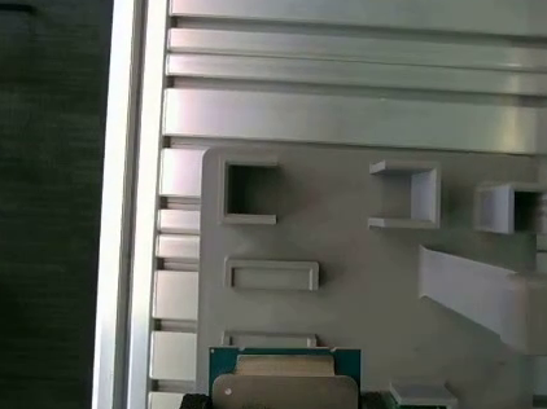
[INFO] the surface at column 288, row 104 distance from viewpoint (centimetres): 33.4
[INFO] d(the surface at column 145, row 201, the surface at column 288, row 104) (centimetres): 11.2
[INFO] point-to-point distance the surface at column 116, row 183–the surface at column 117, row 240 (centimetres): 3.7
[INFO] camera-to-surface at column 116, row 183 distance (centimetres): 33.1
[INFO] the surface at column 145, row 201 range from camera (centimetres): 33.2
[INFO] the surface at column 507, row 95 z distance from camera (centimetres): 33.8
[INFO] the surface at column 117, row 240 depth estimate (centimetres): 33.1
